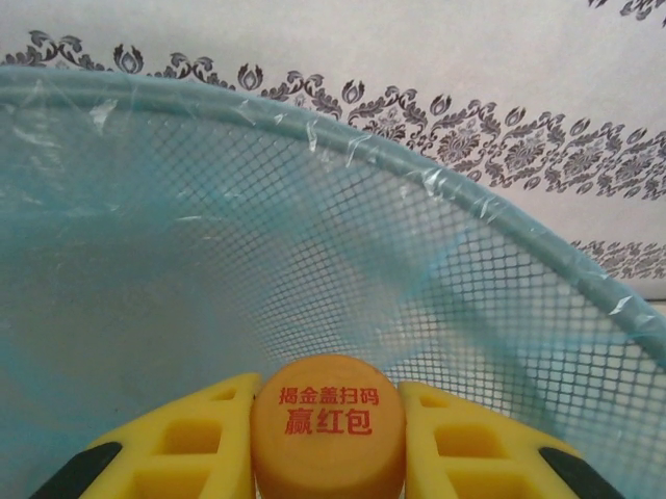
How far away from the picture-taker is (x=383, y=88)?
24.1 centimetres

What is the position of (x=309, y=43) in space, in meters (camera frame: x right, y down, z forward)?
(-0.009, -0.109, 0.211)

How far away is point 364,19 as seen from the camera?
0.206m

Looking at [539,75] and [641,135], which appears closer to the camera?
[539,75]

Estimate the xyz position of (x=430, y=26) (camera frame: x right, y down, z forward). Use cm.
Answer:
(5.5, -12.1, 21.6)

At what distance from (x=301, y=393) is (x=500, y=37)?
236mm

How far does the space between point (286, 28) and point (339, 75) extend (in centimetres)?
4.0

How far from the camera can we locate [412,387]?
87 millimetres

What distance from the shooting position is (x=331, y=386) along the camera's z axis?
7.6cm

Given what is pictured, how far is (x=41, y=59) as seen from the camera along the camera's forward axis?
0.191 meters

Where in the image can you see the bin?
(447,270)

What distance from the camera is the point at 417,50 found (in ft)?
0.740

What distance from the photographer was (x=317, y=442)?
0.222ft

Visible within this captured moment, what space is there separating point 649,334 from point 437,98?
0.196 meters

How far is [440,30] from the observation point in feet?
0.719

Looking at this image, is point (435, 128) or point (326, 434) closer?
point (326, 434)

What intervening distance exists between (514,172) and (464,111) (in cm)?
8.6
